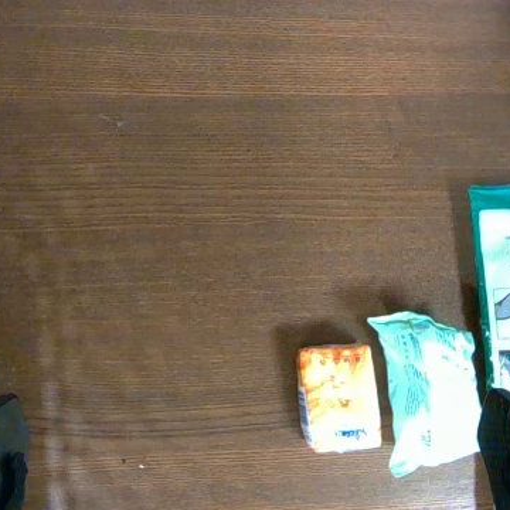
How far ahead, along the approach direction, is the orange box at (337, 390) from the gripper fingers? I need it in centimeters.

18.8

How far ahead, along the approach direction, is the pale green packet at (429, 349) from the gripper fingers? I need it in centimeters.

19.0

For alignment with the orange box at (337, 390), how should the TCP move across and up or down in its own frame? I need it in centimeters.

right 6.0, then down 16.3

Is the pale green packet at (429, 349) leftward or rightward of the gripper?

right

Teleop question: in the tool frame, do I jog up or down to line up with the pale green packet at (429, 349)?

down

